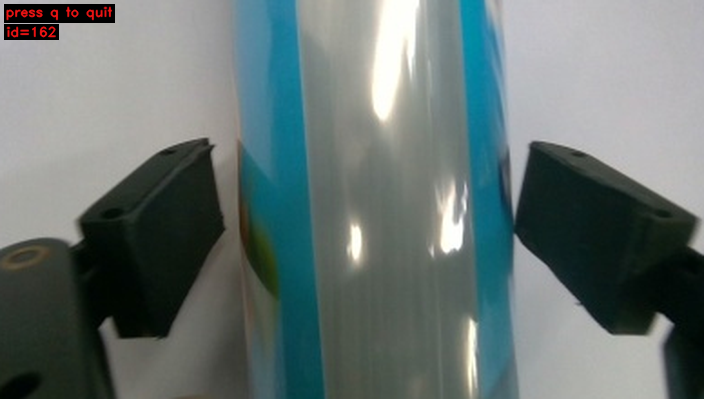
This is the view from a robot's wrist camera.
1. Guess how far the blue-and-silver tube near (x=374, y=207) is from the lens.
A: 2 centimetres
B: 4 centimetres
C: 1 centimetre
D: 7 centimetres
D: 7 centimetres
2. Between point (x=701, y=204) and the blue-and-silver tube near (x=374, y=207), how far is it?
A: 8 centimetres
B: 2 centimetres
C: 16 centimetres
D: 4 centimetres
C: 16 centimetres
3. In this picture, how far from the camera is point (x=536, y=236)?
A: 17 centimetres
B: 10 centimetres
B: 10 centimetres
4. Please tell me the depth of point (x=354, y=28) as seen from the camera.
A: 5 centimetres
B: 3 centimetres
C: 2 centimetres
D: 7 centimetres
D: 7 centimetres
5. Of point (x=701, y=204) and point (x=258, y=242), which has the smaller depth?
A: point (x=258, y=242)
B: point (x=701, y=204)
A: point (x=258, y=242)
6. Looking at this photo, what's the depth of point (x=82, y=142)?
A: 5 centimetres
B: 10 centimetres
B: 10 centimetres
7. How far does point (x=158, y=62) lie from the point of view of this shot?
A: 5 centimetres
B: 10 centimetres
B: 10 centimetres
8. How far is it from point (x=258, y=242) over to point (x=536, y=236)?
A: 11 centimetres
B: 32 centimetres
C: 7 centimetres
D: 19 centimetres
C: 7 centimetres
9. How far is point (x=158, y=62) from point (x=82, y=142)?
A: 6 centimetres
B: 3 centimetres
B: 3 centimetres
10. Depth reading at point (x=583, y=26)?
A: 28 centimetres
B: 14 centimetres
B: 14 centimetres
